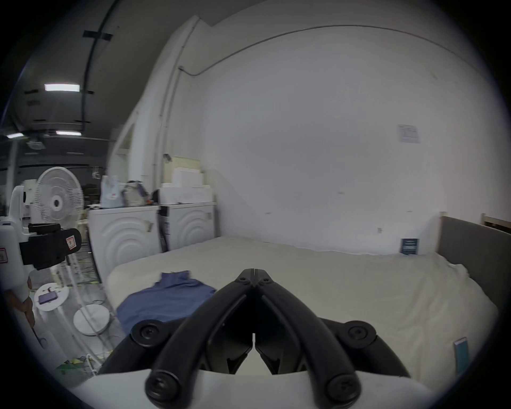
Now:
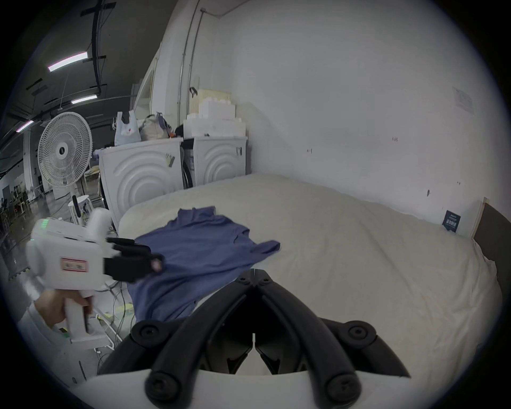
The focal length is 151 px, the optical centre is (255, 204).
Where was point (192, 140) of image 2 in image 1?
[166, 208]
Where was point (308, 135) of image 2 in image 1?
[266, 199]
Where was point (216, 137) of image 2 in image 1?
[188, 205]
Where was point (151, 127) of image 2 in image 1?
[132, 193]
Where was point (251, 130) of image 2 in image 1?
[218, 195]
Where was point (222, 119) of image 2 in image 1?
[193, 187]
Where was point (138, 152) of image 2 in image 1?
[122, 218]
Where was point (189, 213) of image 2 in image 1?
[169, 276]
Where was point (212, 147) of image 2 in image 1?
[185, 214]
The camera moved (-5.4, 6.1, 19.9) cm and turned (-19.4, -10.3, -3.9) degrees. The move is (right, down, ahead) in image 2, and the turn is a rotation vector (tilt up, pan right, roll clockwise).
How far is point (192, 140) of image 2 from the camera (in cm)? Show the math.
Same point in image 1: (166, 208)
Lens distortion: too large to triangulate
Estimated depth ≈ 97.8 cm
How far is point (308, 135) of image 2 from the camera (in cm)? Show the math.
Same point in image 1: (266, 199)
Lens distortion: too large to triangulate
Estimated depth ≈ 109.7 cm
